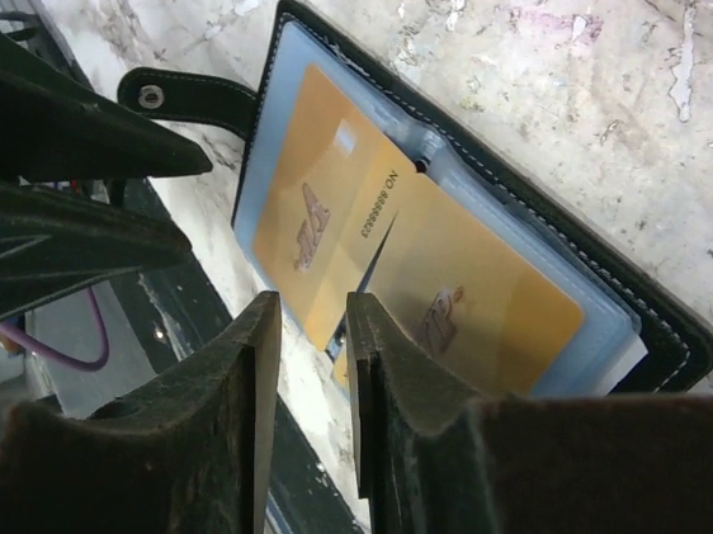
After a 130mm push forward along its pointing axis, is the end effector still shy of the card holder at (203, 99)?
Nope
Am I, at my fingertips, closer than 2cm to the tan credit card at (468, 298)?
Nope
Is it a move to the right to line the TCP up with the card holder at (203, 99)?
Nope
